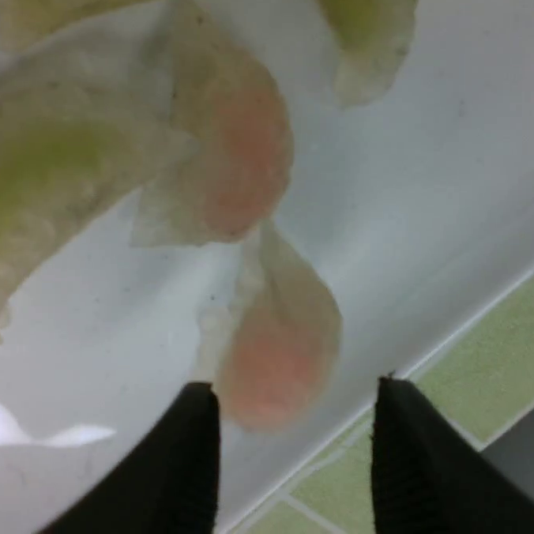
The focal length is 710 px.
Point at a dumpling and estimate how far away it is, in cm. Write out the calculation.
Pixel: (206, 203)
Endpoints: (179, 126), (293, 148)
Apparent size = sqrt((293 - 179)^2 + (148 - 126)^2) = 116 px
True size ≈ 2.1 cm
Distance = focal length * true size / apparent size = 710 * 2.1 / 116 = 12.9 cm
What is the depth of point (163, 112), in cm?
12.7
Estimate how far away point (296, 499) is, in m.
0.205
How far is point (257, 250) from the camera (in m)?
0.153
